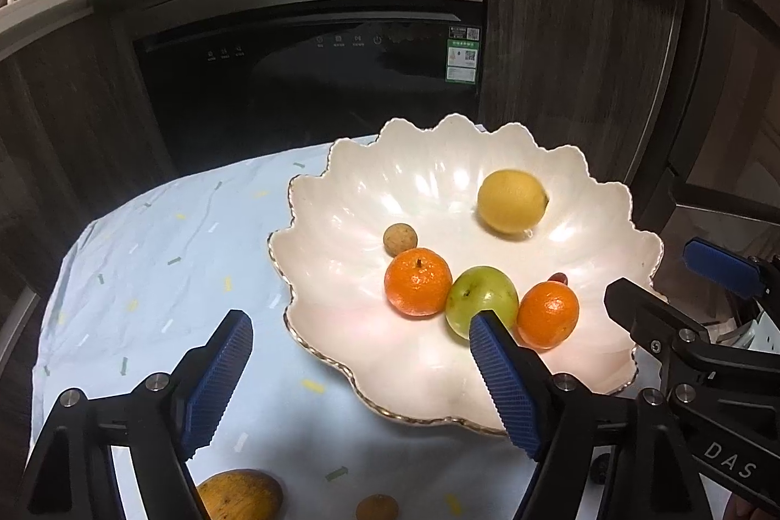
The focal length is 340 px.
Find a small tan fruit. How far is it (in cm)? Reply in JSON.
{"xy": [399, 236], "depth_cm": 25.9}
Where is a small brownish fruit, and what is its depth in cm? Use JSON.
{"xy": [375, 512], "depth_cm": 12.9}
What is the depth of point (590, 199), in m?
0.25
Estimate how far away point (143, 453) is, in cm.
4.7
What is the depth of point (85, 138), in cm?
42.7
